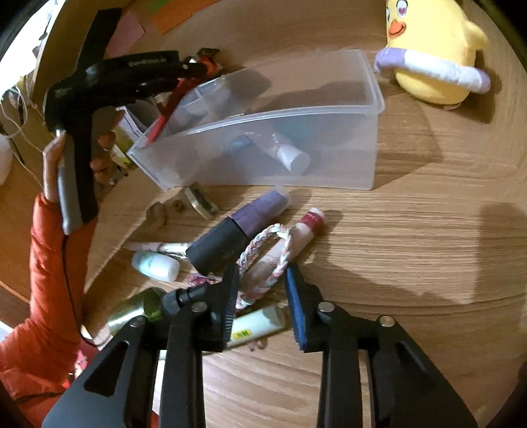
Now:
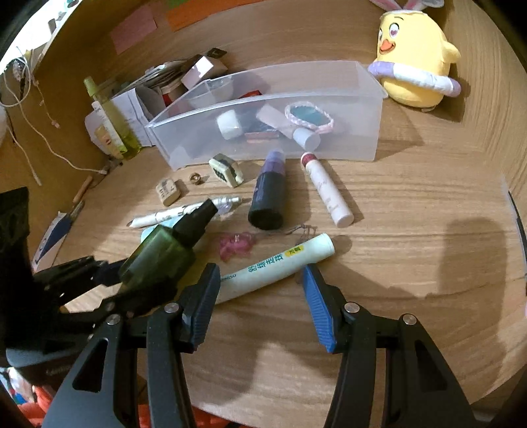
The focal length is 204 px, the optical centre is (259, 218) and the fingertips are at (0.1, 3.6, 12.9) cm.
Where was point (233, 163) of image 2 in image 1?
[207, 194]
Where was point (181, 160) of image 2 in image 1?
[169, 181]
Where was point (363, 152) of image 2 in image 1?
[357, 179]
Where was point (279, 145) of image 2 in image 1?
[263, 168]
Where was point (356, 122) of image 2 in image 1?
[348, 142]
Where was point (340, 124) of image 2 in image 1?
[330, 144]
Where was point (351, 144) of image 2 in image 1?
[343, 169]
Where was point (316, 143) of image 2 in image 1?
[304, 164]
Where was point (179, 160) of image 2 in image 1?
[166, 181]
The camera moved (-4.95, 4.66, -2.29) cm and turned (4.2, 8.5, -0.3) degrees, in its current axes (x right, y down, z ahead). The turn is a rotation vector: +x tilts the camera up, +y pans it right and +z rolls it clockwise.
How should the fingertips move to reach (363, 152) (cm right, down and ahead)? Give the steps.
Same point in image 1: (357, 179)
Lens distortion: too large to triangulate
Depth ≈ 17.1 cm
Right of the camera ≈ 10.1 cm
Down from the camera ≈ -6.4 cm
From the fingertips = (right, down, depth) − fingertips = (10.1, -6.4, 17.1) − (0.1, 3.6, 12.9) = (10.0, -10.0, 4.2) cm
Would closing now pinch that exact spot? no
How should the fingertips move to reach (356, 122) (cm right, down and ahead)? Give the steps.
Same point in image 1: (348, 142)
Lens distortion: too large to triangulate
Depth ≈ 14.8 cm
Right of the camera ≈ 8.4 cm
Down from the camera ≈ -8.3 cm
From the fingertips = (right, down, depth) − fingertips = (8.4, -8.3, 14.8) − (0.1, 3.6, 12.9) = (8.3, -11.9, 1.9) cm
Would closing now pinch that exact spot? no
